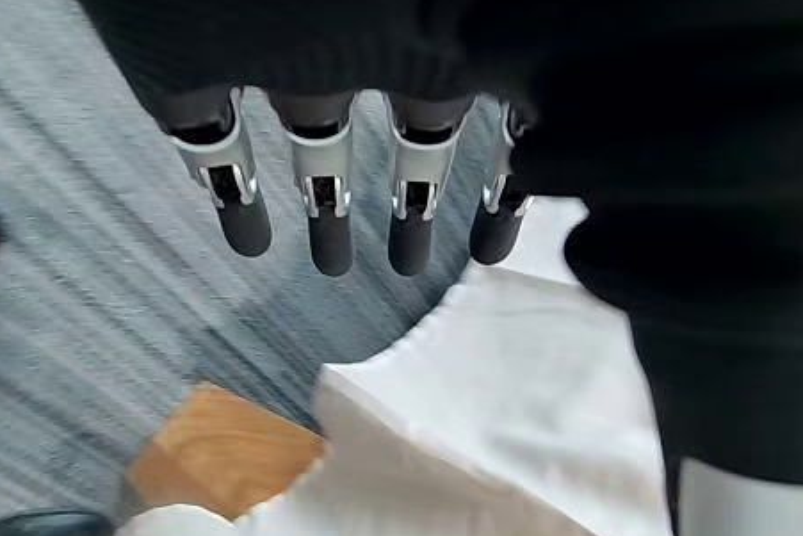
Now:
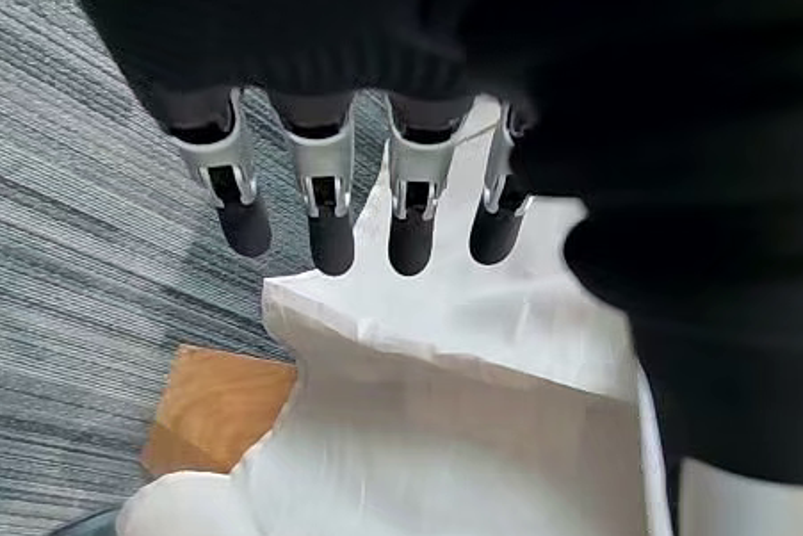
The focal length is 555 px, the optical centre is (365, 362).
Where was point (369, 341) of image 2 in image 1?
[416, 442]
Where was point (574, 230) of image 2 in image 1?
on the gripper
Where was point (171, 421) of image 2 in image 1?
[173, 446]
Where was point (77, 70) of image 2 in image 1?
hidden
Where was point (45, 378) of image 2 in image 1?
[74, 371]
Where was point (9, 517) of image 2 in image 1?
out of view
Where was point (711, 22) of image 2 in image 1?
on the gripper
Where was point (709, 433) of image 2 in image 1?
on the gripper
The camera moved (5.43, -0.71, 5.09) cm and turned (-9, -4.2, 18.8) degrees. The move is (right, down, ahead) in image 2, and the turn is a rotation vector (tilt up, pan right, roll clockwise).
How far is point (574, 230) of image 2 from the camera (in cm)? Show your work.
In image 1: it moves with the camera, so can't triangulate
Depth by eye ≈ 6.7 cm
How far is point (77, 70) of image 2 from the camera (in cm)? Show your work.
In image 1: hidden, so can't triangulate
Depth by eye ≈ 50.6 cm
